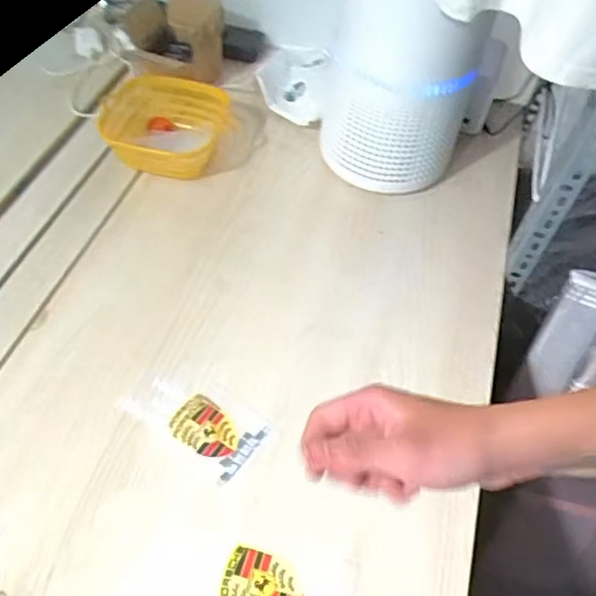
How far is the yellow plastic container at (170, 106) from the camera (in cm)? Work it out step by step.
Edge pixels: (96, 123), (233, 123)
True size ≈ 20.1 cm
Apparent size = 233 - 96 = 137 px
Focal length ≈ 580 px
Distance from the camera = focal length × true size / apparent size = 580 × 20.1 / 137 = 85.1 cm
